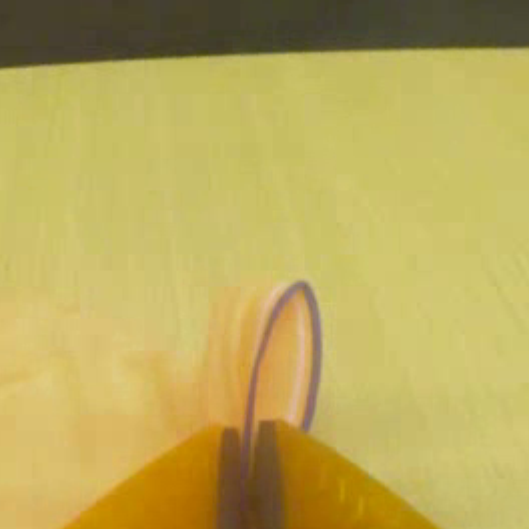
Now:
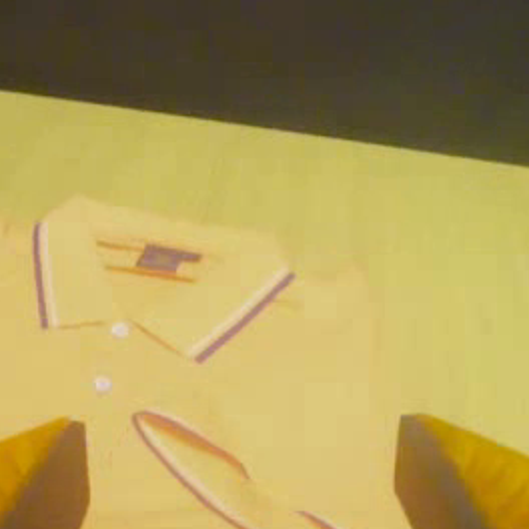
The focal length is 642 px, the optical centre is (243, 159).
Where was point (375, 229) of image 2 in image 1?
[28, 195]
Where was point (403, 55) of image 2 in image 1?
out of view
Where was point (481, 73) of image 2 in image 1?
out of view
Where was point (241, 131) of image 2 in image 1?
out of view
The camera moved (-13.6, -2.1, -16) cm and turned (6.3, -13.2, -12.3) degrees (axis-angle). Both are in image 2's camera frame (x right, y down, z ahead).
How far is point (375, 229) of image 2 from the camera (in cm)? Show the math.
Same point in image 1: (28, 195)
Lens distortion: too large to triangulate
Depth ≈ 46.3 cm
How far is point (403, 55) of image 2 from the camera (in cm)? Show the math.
Same point in image 1: out of view, so can't triangulate
Depth ≈ 53.8 cm
